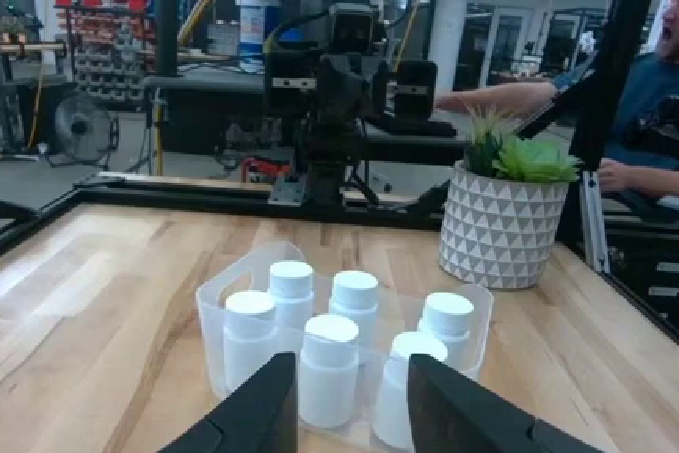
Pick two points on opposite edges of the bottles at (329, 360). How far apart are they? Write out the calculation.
Physical size ≈ 8.1 cm
Edge pixels: (329, 314), (329, 428)
Size in the image = 428 − 314 = 114 px
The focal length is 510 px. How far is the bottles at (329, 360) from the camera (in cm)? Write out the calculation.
Distance = focal length × physical size ÷ size in the image = 510 × 8.1 ÷ 114 = 36.2 cm
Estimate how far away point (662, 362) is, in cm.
48.3
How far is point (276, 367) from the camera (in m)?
0.10
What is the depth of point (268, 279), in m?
0.45
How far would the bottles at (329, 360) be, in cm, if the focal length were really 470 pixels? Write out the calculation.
Distance = focal length × physical size ÷ size in the image = 470 × 8.1 ÷ 114 = 33.4 cm
